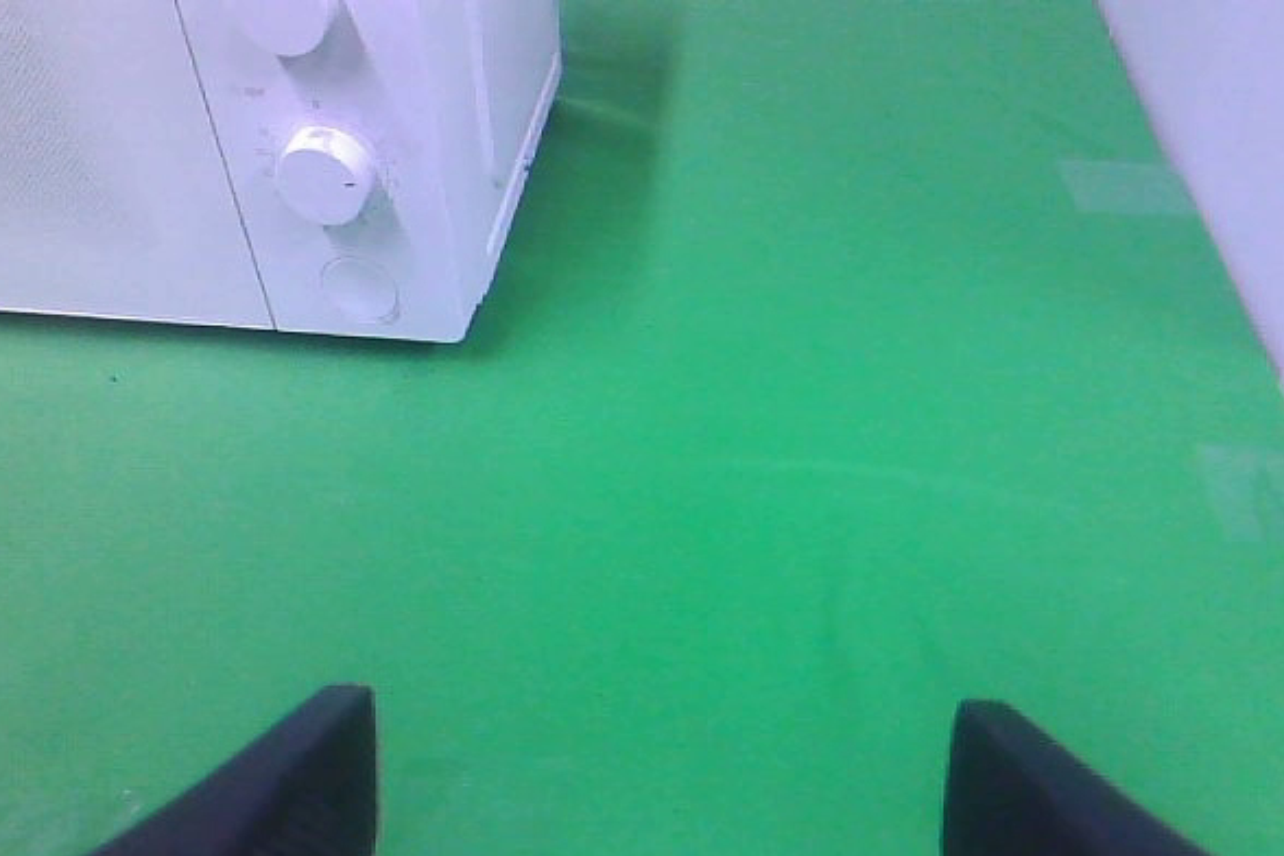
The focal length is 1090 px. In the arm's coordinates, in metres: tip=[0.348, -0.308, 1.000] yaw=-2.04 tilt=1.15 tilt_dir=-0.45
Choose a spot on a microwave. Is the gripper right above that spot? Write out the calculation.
Microwave: pixel (236, 195)
Where the gripper would land: below the image
Offset right in the image ~ -0.187 m
Offset up in the image ~ 0.362 m
Image right, in the arm's axes = (cos(yaw), sin(yaw)) = (cos(-2.04), sin(-2.04)) = (-0.452, -0.892)
Image up, in the arm's axes = (-sin(yaw), cos(yaw)) = (0.892, -0.452)
Move = offset right * image right + offset up * image up = -0.187 * (-0.452, -0.892) + 0.362 * (0.892, -0.452) = (0.407, 0.003) m
Goal = tip + move = (0.348, -0.308) + (0.407, 0.003) = (0.755, -0.305) m
Length of the move = sqrt(0.407**2 + 0.003**2) = 0.407 m
Lined up (within 0.02 m)? 0.407 >= 0.02, so no
